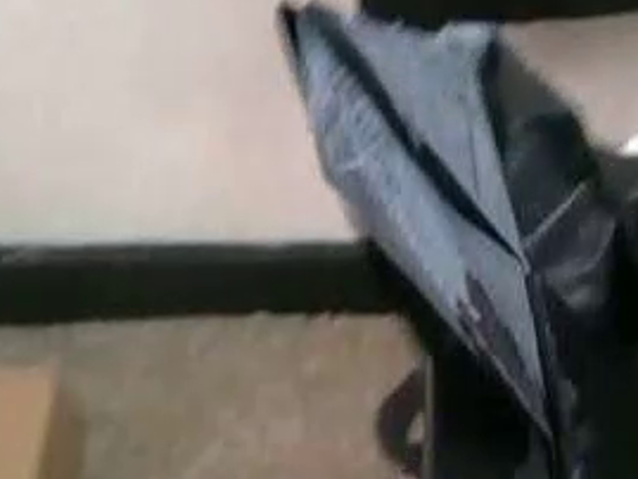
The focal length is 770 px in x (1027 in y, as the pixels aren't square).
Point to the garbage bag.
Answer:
[409, 143]

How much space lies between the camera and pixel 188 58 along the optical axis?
463mm

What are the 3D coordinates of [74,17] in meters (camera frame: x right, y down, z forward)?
(-0.128, -0.088, 0.450)

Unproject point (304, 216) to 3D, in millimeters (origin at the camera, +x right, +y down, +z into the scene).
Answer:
(-7, -10, 528)

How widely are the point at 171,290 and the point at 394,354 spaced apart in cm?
15.9

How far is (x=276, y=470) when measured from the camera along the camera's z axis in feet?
1.638

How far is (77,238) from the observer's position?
532mm

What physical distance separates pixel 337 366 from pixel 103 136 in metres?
0.189

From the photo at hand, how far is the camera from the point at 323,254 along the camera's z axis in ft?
1.784

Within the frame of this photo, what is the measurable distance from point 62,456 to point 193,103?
173 millimetres

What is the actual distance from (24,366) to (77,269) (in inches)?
2.37

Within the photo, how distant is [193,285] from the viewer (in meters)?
0.551

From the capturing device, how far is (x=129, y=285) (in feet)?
1.799

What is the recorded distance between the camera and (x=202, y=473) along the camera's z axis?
0.498m

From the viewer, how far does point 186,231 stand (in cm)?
53.2
